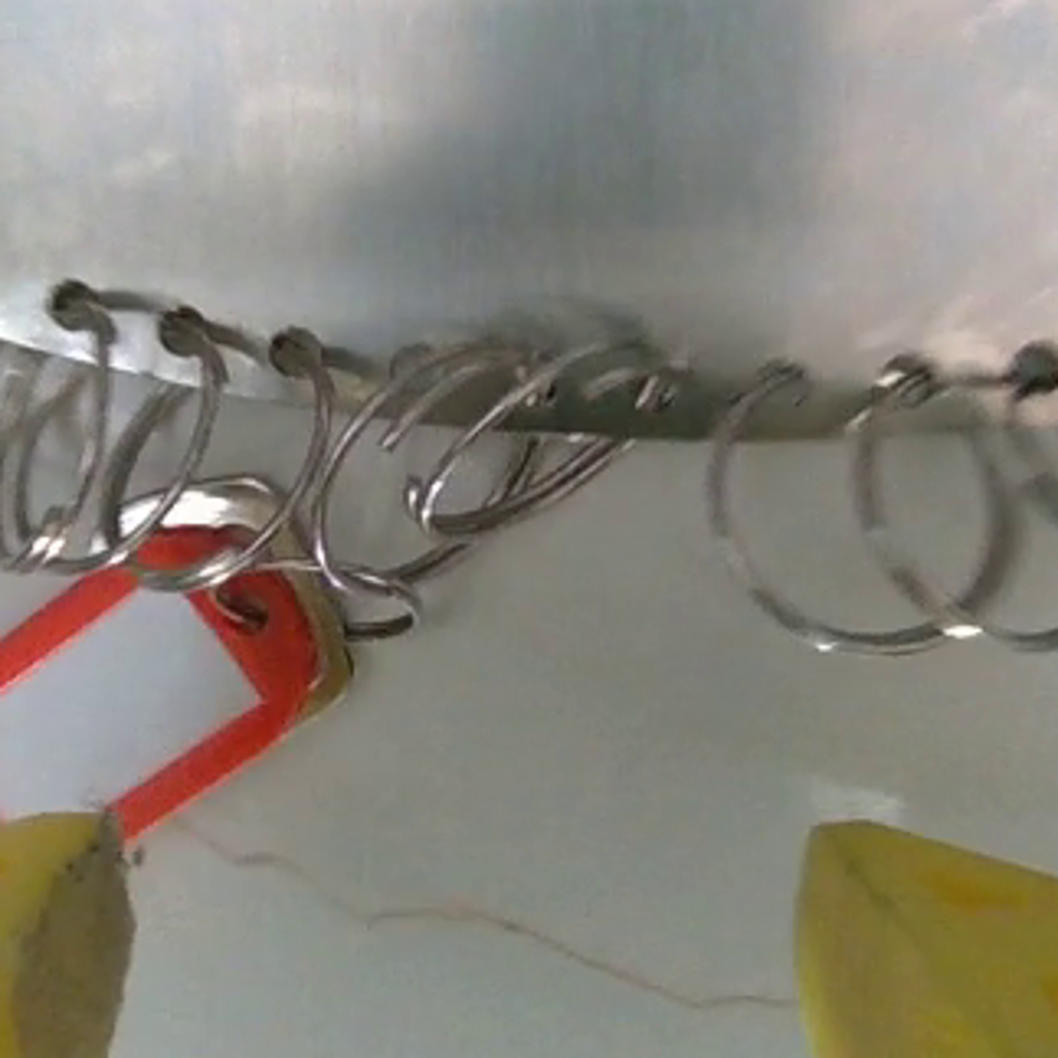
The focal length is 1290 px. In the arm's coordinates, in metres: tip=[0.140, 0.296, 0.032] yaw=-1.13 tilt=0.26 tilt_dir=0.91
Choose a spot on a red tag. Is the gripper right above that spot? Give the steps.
Red tag: pixel (76, 732)
Spot straight below the gripper: (492, 741)
Gap right in the image: about -0.039 m
Gap up in the image: about -0.001 m
Image right, in the arm's axes = (cos(yaw), sin(yaw)) = (cos(-1.13), sin(-1.13)) = (0.427, -0.904)
Image up, in the arm's axes = (-sin(yaw), cos(yaw)) = (0.904, 0.427)
Move = gap right * image right + gap up * image up = -0.039 * (0.427, -0.904) + (-0.001) * (0.904, 0.427) = (-0.018, 0.035) m
Target = tip + move = (0.140, 0.296) + (-0.018, 0.035) = (0.122, 0.331) m
Length of the move = sqrt((-0.018)^2 + 0.035^2) = 0.039 m
Lined up (within 0.02 m)? 0.039 >= 0.02, so no
